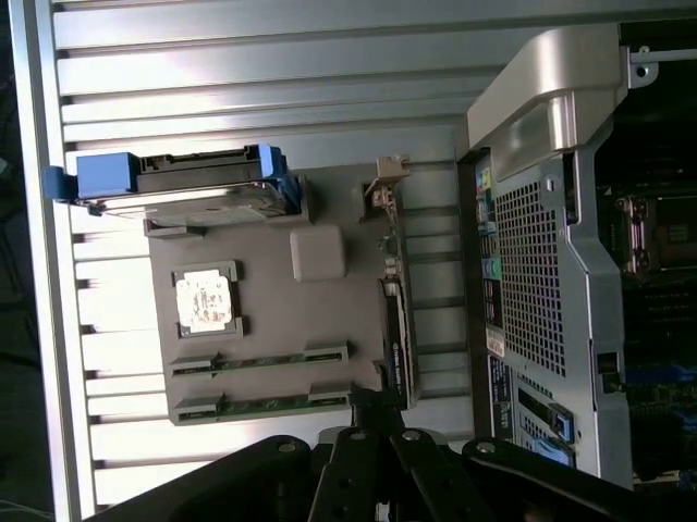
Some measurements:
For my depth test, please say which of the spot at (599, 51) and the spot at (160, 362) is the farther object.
The spot at (160, 362).
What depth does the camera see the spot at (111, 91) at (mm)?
Approx. 368 millimetres.
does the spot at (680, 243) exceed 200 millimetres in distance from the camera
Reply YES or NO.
YES.
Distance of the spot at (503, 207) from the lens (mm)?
Approx. 300 millimetres.
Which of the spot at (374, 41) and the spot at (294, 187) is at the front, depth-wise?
The spot at (294, 187).
